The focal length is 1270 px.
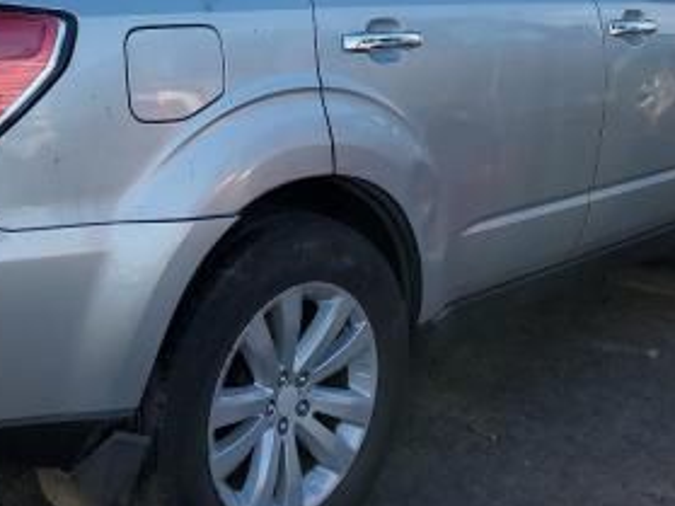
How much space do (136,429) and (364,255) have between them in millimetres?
718

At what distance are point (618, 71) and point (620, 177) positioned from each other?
0.35 m

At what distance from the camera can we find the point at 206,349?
2603mm

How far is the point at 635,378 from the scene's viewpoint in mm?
4239

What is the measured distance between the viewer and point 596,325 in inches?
185

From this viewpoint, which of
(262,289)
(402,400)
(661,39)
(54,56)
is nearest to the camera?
(54,56)

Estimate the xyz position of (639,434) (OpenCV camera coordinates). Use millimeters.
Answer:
(877, 524, 3843)

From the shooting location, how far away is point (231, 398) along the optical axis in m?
2.75

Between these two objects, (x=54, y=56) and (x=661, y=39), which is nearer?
(x=54, y=56)

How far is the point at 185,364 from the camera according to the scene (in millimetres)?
2578

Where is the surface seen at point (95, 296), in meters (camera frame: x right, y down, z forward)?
(-0.46, 0.08, 2.37)

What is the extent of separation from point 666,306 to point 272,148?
8.92ft

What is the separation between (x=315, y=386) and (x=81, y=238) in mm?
833

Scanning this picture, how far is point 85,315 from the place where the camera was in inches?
93.3

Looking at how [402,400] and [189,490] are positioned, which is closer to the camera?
[189,490]

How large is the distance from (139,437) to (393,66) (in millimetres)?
1052

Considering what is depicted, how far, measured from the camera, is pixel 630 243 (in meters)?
4.10

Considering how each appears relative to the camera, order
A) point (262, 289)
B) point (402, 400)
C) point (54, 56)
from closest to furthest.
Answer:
point (54, 56) → point (262, 289) → point (402, 400)

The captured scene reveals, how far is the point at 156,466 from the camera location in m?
2.61

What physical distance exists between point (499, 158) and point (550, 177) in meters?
0.29

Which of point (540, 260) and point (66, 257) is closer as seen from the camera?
point (66, 257)

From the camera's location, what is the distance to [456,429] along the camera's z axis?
379 cm

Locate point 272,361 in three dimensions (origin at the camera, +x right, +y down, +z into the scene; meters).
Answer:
(-0.15, 0.24, 2.83)
